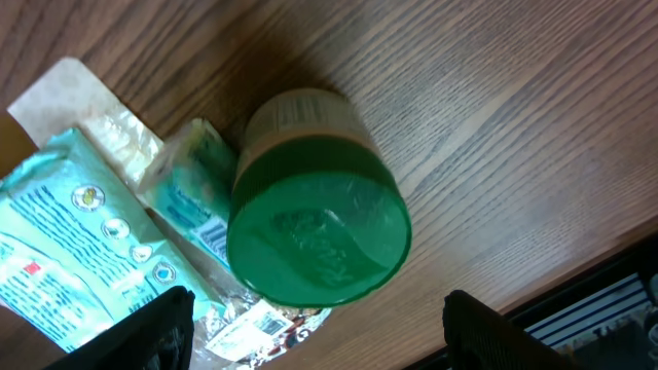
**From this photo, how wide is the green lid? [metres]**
about 0.060 meters

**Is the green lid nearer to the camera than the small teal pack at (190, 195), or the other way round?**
the green lid

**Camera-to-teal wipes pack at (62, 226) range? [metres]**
about 0.154 meters

